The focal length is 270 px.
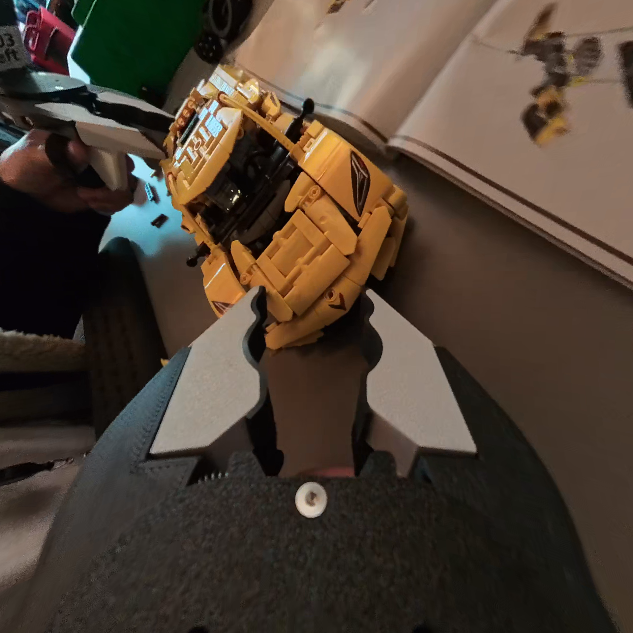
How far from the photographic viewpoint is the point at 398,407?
0.234 feet

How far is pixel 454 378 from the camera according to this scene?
0.080 meters

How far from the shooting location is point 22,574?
8.56 inches

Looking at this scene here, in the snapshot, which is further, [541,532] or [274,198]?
[274,198]

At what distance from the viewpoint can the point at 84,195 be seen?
28.3cm

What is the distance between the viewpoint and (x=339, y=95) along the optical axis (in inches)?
7.46

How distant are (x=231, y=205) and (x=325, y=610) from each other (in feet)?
0.610

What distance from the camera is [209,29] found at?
0.335 metres

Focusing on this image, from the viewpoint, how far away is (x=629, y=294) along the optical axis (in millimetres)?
101

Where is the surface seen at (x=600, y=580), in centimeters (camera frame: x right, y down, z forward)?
(9.8, 9.1, 9.2)

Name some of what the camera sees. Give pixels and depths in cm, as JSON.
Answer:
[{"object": "car", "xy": [301, 212], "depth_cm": 14.5}, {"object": "green bin", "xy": [137, 44], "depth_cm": 37.3}]

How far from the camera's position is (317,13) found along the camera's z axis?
0.238m

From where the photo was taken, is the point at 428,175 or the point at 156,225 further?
the point at 156,225

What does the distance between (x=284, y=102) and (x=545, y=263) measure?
0.247 meters

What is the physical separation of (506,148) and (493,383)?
0.110m

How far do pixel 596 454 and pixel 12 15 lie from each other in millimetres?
476

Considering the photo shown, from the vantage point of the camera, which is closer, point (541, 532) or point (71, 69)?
point (541, 532)

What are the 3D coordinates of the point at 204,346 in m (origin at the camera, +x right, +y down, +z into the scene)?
(-0.039, 0.010, 0.093)
